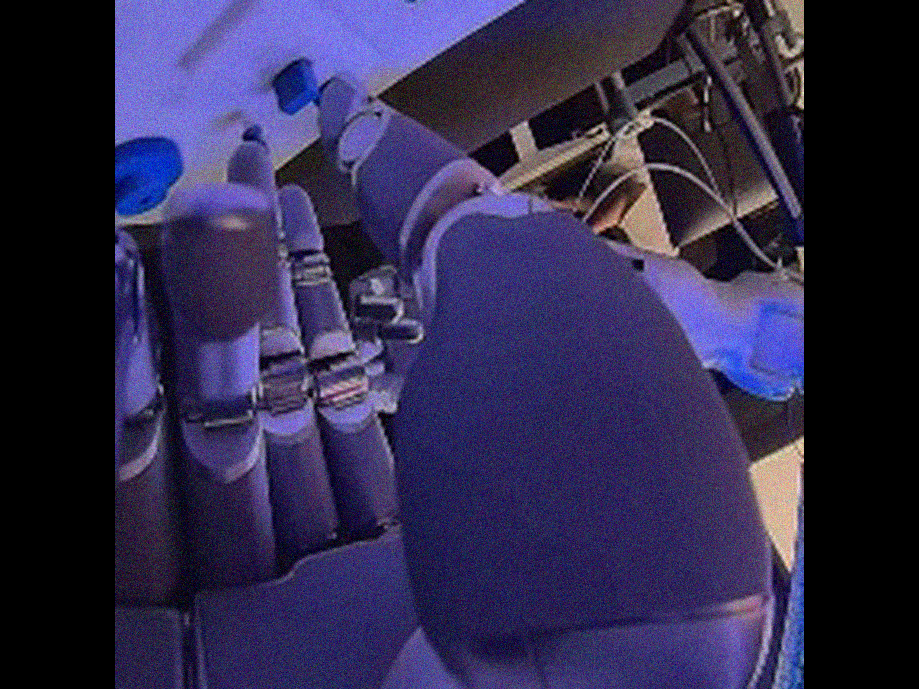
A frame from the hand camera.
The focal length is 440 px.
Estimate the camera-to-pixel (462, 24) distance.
10.2 in or so.
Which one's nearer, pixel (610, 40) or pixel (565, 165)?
Pixel (610, 40), it seems.
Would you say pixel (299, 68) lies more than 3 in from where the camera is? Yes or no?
Yes
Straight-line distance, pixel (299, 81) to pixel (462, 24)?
Looks like 4.9 in.
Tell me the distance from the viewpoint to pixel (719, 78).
20.9 in from the camera.
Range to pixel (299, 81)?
It's about 7.9 in away.
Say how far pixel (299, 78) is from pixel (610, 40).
Roughly 15.8 in in a straight line.
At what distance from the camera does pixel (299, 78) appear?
I'd estimate 7.9 in.
